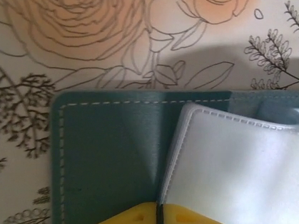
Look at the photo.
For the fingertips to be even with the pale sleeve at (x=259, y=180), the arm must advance 1.5 cm.
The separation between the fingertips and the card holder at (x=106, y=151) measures 3.1 cm.
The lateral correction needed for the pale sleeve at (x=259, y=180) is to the right.
